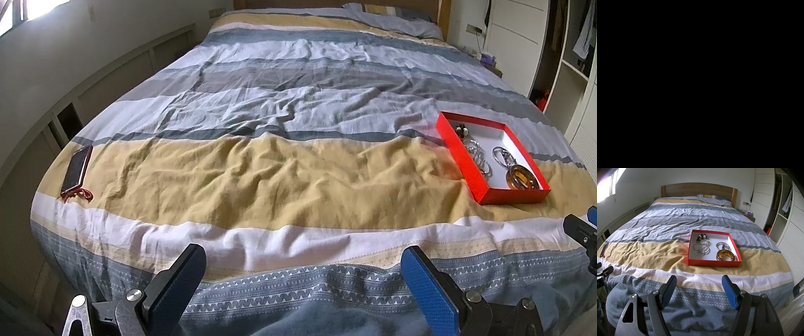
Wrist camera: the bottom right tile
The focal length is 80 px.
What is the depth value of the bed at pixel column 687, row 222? about 55.2 cm
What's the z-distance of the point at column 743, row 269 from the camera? about 28.5 cm
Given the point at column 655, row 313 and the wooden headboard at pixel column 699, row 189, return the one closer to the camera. the point at column 655, row 313
